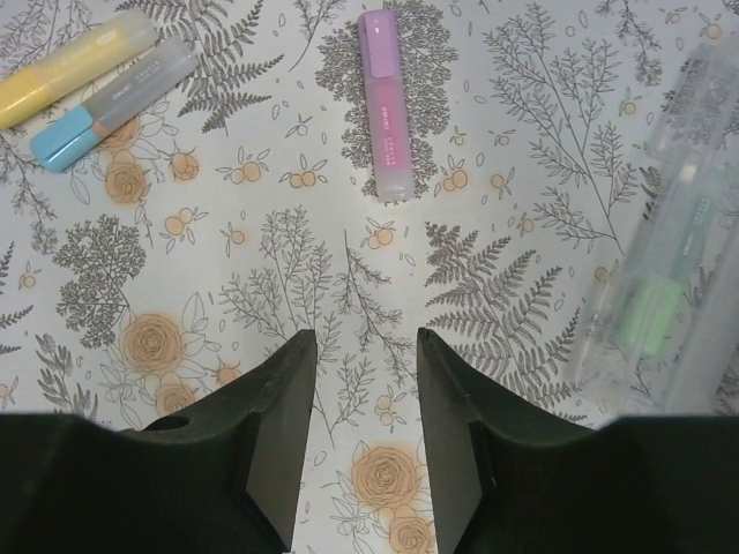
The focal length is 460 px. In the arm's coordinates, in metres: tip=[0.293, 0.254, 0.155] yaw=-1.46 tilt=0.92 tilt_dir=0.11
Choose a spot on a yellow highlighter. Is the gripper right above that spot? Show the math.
Yellow highlighter: pixel (35, 87)
Spot straight below the gripper: (368, 322)
Error right in the image ~ -0.205 m
Error up in the image ~ 0.143 m
Image right, in the arm's axes = (cos(yaw), sin(yaw)) = (cos(-1.46), sin(-1.46)) = (0.111, -0.994)
Image up, in the arm's axes = (-sin(yaw), cos(yaw)) = (0.994, 0.111)
Move = error right * image right + error up * image up = -0.205 * (0.111, -0.994) + 0.143 * (0.994, 0.111) = (0.119, 0.220) m
New position = tip + move = (0.293, 0.254) + (0.119, 0.220) = (0.412, 0.474) m
Distance to move = sqrt(0.119**2 + 0.220**2) = 0.250 m
Lined up (within 0.02 m)? 0.250 >= 0.02, so no
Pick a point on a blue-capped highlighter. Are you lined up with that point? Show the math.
Blue-capped highlighter: pixel (67, 139)
Spot straight below the gripper: (368, 322)
Error right in the image ~ -0.185 m
Error up in the image ~ 0.111 m
Image right, in the arm's axes = (cos(yaw), sin(yaw)) = (cos(-1.46), sin(-1.46)) = (0.111, -0.994)
Image up, in the arm's axes = (-sin(yaw), cos(yaw)) = (0.994, 0.111)
Move = error right * image right + error up * image up = -0.185 * (0.111, -0.994) + 0.111 * (0.994, 0.111) = (0.090, 0.196) m
New position = tip + move = (0.293, 0.254) + (0.090, 0.196) = (0.383, 0.450) m
Distance to move = sqrt(0.090**2 + 0.196**2) = 0.216 m
Lined up (within 0.02 m)? 0.216 >= 0.02, so no
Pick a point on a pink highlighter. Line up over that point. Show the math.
Pink highlighter: pixel (378, 34)
Spot straight below the gripper: (368, 322)
Error right in the image ~ 0.005 m
Error up in the image ~ 0.173 m
Image right, in the arm's axes = (cos(yaw), sin(yaw)) = (cos(-1.46), sin(-1.46)) = (0.111, -0.994)
Image up, in the arm's axes = (-sin(yaw), cos(yaw)) = (0.994, 0.111)
Move = error right * image right + error up * image up = 0.005 * (0.111, -0.994) + 0.173 * (0.994, 0.111) = (0.173, 0.014) m
New position = tip + move = (0.293, 0.254) + (0.173, 0.014) = (0.466, 0.268) m
Distance to move = sqrt(0.173**2 + 0.014**2) = 0.174 m
Lined up already (within 0.02 m)? 0.174 >= 0.02, so no
